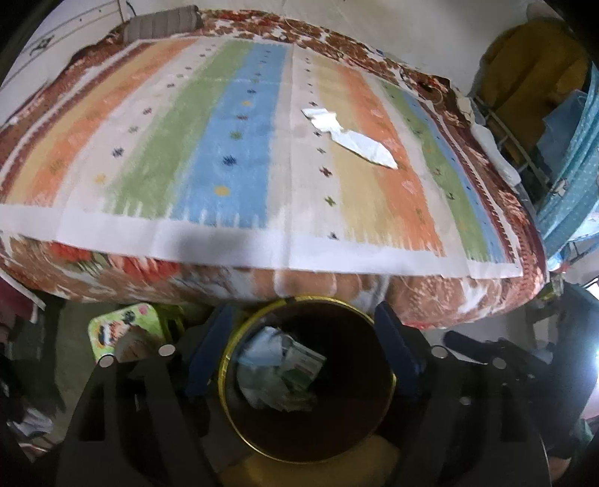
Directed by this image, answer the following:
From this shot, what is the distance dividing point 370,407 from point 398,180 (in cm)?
40.6

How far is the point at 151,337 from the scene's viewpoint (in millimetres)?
406

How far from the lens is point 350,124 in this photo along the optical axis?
1.458 feet

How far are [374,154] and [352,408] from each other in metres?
0.46

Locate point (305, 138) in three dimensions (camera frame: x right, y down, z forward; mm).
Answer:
(4, -192, 371)

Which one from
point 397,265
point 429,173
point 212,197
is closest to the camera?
point 212,197

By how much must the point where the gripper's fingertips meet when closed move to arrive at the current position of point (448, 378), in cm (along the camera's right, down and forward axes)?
(4.8, 0.8, -7.5)

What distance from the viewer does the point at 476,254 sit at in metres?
0.39

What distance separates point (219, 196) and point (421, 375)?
0.27 meters

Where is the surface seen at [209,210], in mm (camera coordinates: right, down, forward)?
(-111, -44, 254)

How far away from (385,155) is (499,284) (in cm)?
41.4

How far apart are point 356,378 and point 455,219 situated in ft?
1.25

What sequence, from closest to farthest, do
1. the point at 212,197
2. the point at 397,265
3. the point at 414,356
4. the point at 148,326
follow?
the point at 414,356 < the point at 212,197 < the point at 397,265 < the point at 148,326

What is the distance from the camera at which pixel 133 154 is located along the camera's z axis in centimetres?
25.1

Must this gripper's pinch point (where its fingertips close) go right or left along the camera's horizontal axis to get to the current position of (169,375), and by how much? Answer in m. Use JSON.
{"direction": "left", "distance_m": 0.045}

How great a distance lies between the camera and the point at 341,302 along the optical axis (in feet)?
1.01

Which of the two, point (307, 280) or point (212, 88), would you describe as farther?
point (212, 88)

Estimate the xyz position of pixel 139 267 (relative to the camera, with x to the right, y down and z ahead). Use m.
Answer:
(-0.193, 0.024, 0.220)

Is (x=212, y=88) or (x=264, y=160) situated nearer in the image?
(x=264, y=160)

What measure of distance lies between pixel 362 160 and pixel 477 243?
322 mm

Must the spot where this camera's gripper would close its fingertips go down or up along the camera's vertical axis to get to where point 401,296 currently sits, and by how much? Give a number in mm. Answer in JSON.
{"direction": "down", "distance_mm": 42}

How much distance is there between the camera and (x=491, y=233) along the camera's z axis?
45.3 centimetres

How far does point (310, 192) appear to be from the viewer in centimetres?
30.8

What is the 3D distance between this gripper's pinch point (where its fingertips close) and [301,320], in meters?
0.29

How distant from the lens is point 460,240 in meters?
0.39

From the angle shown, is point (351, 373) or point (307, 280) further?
point (351, 373)

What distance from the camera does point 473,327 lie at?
3.458 ft
